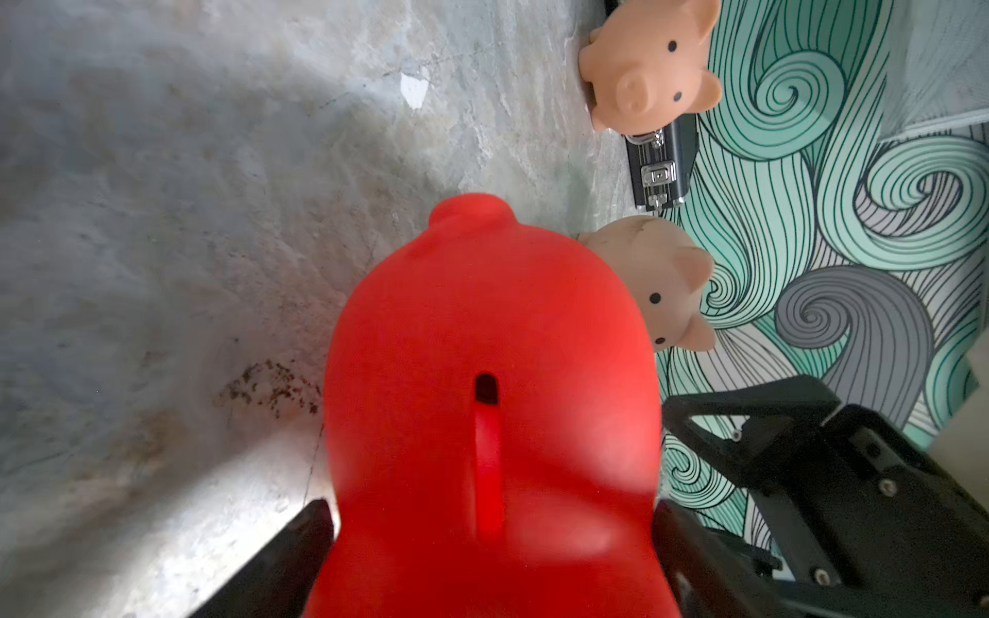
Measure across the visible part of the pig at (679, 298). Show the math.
Actual size ≈ 12.1 cm
Opposite edges: (624, 218), (713, 347)
Apparent size = √((713 - 624)² + (347 - 218)²) = 157 px
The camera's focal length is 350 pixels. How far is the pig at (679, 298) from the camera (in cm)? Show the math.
Distance = focal length · actual size / apparent size = 350 · 12.1 / 157 = 27.0 cm
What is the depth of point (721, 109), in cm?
58.6
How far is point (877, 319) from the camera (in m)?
0.533
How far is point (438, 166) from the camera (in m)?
0.180
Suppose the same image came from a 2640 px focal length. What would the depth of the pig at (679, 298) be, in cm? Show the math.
Distance = focal length · actual size / apparent size = 2640 · 12.1 / 157 = 203.5 cm
